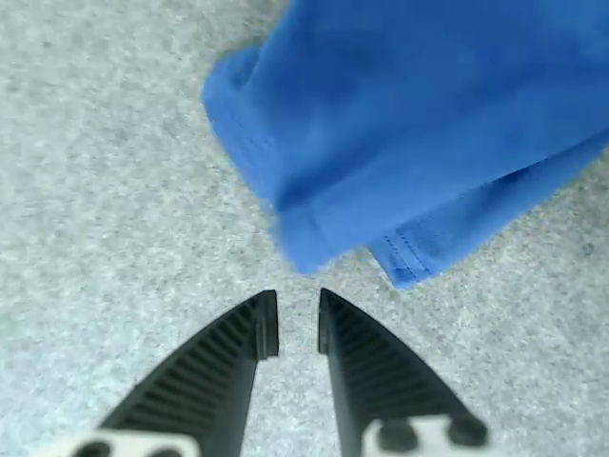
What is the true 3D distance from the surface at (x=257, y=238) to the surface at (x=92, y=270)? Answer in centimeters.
Around 11.6 centimeters
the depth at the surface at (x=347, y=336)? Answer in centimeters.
Around 11.0 centimeters
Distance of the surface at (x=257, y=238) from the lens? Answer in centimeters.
Around 24.5 centimeters
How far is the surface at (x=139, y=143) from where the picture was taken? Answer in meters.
Around 0.245 meters
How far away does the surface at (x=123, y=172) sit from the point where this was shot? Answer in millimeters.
Around 253 millimeters
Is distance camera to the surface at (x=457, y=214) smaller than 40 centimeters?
Yep
